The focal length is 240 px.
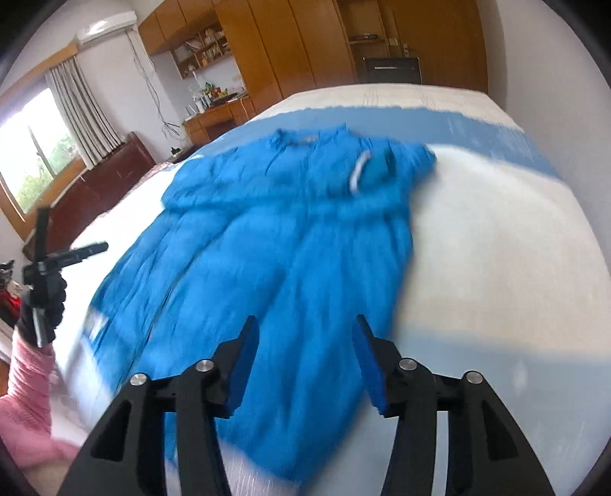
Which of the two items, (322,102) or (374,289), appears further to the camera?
(322,102)

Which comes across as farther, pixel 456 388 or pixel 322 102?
pixel 322 102

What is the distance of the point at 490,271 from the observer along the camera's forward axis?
0.519 feet

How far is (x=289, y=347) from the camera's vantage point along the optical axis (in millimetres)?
160

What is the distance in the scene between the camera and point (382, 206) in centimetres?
21.8

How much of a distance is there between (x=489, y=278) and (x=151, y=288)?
35.8 cm

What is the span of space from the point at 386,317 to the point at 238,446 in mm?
140

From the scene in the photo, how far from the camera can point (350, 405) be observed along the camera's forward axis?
0.13m

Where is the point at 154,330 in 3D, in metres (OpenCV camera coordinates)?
(-0.154, 0.074, 0.197)

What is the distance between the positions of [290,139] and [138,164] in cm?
221.7

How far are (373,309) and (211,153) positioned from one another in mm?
595

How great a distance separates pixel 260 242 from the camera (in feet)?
0.80

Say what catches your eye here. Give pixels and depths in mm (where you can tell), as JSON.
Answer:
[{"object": "large bright blue garment", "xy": [290, 237], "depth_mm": 236}, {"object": "dark wooden headboard", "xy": [99, 179]}, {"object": "curtained window", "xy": [38, 145]}]

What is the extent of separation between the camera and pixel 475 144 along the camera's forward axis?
0.31m

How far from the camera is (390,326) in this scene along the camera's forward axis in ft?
0.53

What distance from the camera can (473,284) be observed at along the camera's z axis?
0.16m

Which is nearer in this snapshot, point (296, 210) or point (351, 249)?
point (351, 249)

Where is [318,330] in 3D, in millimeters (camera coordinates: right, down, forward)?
(9, 52, 163)
